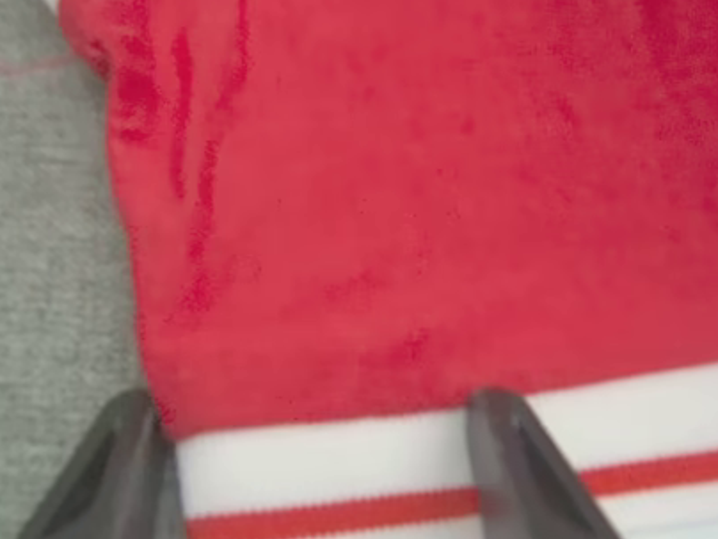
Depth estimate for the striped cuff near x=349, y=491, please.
Approx. 98 millimetres.

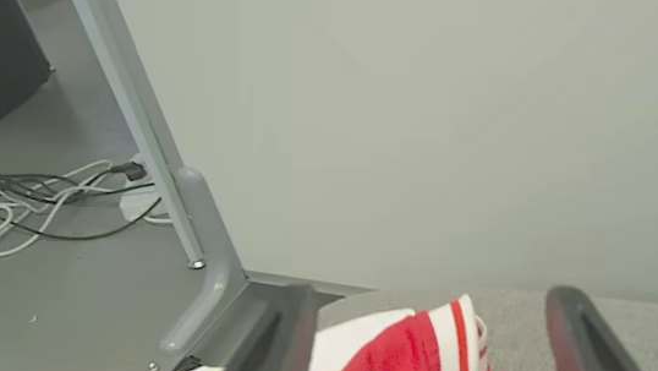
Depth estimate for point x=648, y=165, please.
Approx. 514 millimetres.

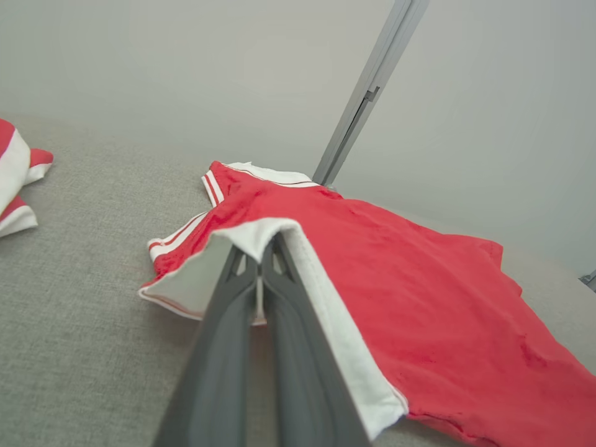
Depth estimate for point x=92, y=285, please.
Approx. 195 millimetres.

